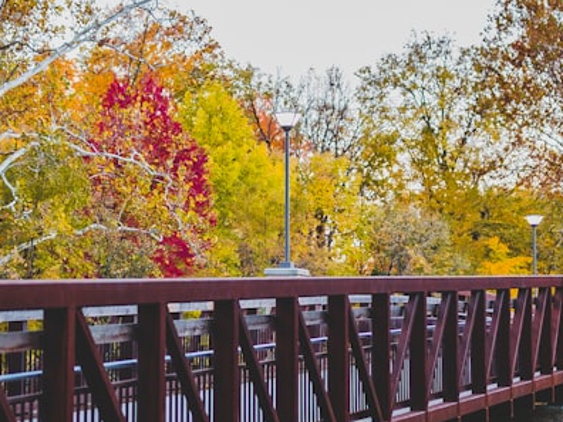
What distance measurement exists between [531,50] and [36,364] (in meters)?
34.8

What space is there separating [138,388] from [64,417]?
3.69ft

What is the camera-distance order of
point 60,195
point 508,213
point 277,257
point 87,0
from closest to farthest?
point 87,0 < point 60,195 < point 277,257 < point 508,213

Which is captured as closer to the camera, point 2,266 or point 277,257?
point 2,266

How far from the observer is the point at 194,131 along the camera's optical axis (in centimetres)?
3760

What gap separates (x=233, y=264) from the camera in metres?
35.9

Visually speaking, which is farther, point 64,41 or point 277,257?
point 277,257

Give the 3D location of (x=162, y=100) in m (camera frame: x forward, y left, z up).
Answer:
(32.13, 2.92, 2.73)

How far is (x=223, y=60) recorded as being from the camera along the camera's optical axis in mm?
44888

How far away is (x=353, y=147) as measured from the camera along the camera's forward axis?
52.5 metres

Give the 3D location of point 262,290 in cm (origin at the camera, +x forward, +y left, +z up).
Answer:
(1044, 15, -63)

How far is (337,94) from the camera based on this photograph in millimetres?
53204

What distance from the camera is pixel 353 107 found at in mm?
52735

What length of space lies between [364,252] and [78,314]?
116ft

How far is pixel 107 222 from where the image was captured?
28525 mm

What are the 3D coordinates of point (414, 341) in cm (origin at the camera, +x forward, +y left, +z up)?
(1461, -147, -144)

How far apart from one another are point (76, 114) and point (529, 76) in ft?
64.8

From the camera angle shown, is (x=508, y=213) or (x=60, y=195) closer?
(x=60, y=195)

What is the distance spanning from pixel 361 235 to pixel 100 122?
15688 millimetres

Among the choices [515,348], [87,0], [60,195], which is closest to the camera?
[515,348]

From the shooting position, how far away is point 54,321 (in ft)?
25.7

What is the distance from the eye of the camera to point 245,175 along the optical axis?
125 ft

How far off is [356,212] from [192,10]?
53.9 ft
